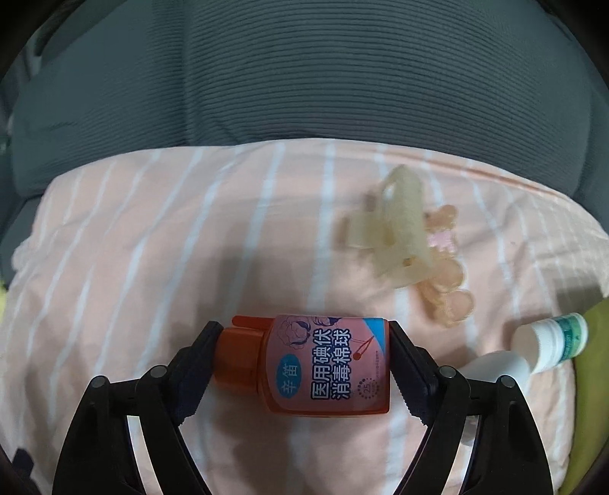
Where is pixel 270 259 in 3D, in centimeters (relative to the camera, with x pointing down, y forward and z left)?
(-0.1, 17.8, 2.4)

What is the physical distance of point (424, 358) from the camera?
0.080 m

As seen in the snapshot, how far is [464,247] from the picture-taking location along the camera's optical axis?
17.2 centimetres

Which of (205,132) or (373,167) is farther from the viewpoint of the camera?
(205,132)

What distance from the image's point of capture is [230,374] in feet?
0.307

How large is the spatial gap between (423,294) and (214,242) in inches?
6.71

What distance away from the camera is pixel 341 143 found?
25.1 cm

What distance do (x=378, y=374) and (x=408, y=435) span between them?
6.5cm

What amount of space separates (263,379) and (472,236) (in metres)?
0.210

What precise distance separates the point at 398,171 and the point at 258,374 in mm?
162

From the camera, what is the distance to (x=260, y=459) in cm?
9.9

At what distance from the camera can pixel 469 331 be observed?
133 mm

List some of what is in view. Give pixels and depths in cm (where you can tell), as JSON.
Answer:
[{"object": "pale hair clip", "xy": [400, 229], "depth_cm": 13.6}, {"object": "orange bottle", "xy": [324, 366], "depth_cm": 9.3}, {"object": "pinkish clip", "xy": [449, 282], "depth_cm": 12.4}, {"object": "small white bottle", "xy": [552, 341]}]

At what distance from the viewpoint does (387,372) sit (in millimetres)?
92

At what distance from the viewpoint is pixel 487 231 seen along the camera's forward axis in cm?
17.8

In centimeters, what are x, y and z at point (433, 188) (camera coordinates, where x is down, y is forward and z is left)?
(-7.6, 21.3, -13.9)

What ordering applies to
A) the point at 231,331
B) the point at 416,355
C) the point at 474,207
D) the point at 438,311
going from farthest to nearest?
the point at 474,207
the point at 438,311
the point at 231,331
the point at 416,355

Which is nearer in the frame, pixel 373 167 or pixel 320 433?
pixel 320 433
